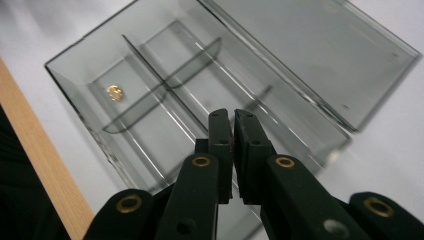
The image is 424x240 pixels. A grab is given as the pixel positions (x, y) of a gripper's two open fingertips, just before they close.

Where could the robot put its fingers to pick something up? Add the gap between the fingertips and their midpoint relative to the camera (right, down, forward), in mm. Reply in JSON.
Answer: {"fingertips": [[258, 79], [289, 59]], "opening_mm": 33, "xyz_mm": [53, -43, 184]}

